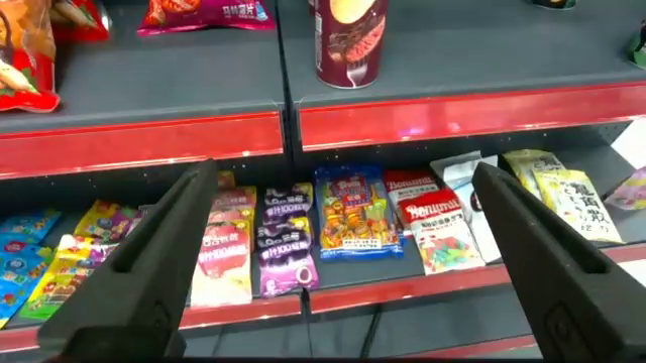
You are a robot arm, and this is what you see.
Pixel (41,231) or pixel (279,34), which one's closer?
pixel (279,34)
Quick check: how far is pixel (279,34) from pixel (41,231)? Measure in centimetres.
72.1
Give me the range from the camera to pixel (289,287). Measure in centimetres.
60.3
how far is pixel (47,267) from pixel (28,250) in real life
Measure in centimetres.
7.1
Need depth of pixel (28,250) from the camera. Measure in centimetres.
70.9
